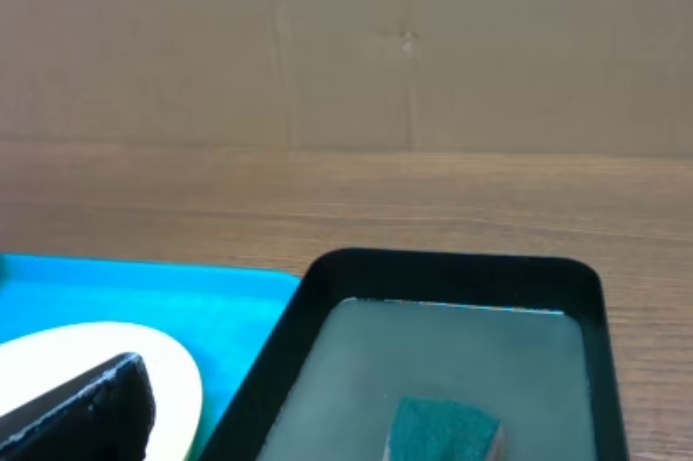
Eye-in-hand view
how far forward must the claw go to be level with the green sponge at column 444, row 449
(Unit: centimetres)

11.3 cm

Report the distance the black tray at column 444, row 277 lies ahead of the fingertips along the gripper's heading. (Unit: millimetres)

251 mm

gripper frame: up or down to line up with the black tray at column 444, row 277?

down

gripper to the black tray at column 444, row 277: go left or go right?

right

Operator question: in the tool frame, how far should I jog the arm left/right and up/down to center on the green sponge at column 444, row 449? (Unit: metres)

0.010 m to the right, then 0.151 m down

